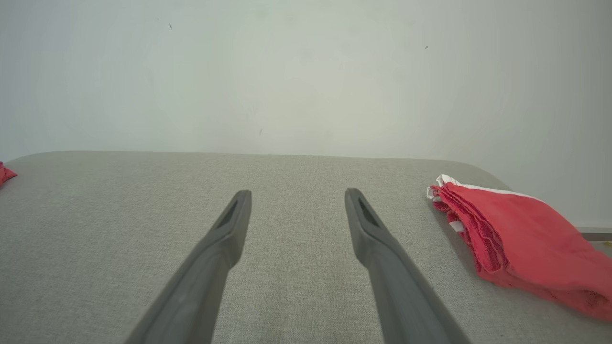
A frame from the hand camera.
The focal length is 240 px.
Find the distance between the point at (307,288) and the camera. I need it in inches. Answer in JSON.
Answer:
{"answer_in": 8.3}
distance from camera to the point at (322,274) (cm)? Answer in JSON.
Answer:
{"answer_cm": 22.2}
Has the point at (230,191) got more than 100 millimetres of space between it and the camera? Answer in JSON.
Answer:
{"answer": true}
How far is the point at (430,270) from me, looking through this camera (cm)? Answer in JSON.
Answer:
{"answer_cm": 22.6}
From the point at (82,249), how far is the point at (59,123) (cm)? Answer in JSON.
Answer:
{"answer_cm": 68.3}
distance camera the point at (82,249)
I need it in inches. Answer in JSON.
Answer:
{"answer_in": 9.5}
